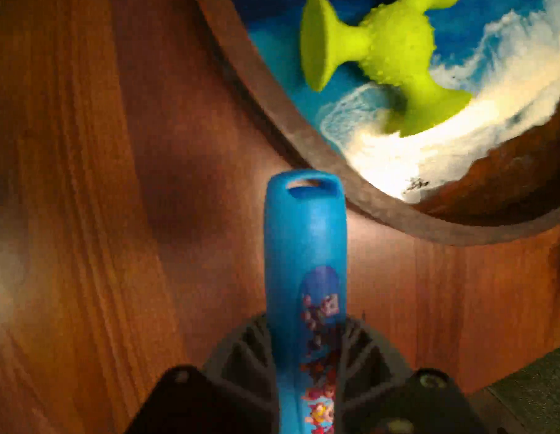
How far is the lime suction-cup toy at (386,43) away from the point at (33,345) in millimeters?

approximately 307 mm

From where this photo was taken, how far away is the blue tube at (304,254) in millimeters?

approximately 98 mm

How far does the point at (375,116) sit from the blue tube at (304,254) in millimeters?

approximately 144 mm

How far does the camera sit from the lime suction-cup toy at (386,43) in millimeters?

approximately 156 mm

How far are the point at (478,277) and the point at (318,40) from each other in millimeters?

approximately 242 mm

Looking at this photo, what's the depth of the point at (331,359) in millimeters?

approximately 102 mm

